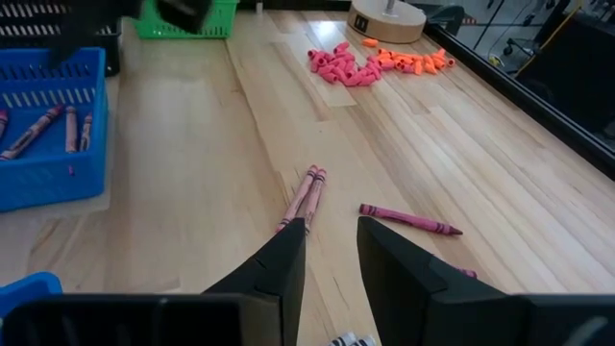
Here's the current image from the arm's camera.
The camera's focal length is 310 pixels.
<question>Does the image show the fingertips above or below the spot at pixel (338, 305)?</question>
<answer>above</answer>
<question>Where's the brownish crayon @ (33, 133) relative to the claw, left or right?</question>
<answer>left</answer>
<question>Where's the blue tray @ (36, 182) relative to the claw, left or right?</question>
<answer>left</answer>
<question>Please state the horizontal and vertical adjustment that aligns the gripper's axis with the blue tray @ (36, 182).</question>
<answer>19.6 centimeters to the left, 2.3 centimeters down</answer>
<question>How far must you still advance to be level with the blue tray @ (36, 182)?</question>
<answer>10.0 centimeters</answer>
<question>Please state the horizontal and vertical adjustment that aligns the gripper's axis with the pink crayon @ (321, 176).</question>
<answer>0.3 centimeters to the right, 4.9 centimeters down</answer>
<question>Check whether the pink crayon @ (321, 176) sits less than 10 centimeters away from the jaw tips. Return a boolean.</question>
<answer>false</answer>
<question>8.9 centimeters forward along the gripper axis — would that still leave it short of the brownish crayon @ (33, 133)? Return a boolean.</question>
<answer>true</answer>
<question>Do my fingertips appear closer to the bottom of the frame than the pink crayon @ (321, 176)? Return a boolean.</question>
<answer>true</answer>
